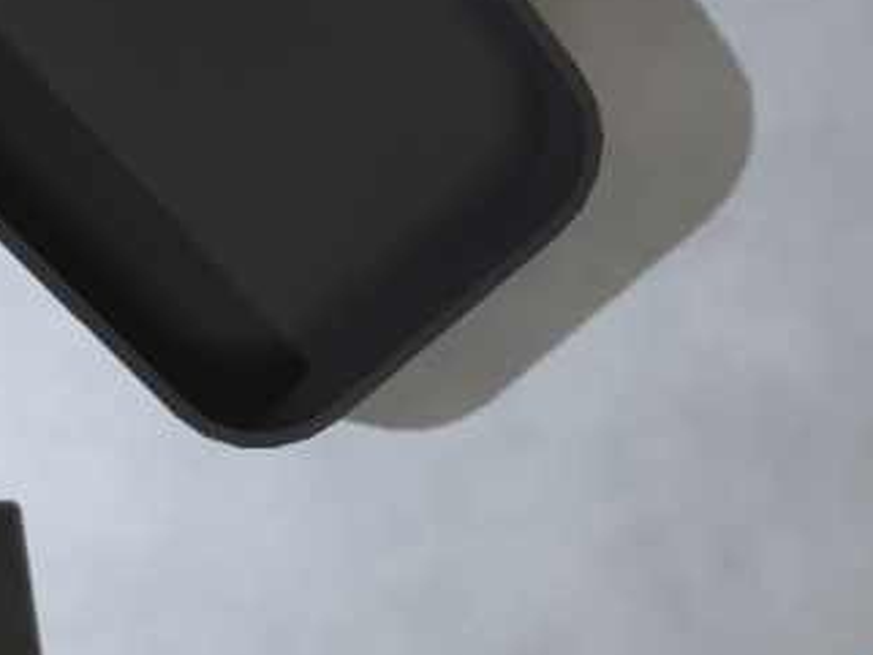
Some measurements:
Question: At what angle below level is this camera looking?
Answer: 69 degrees

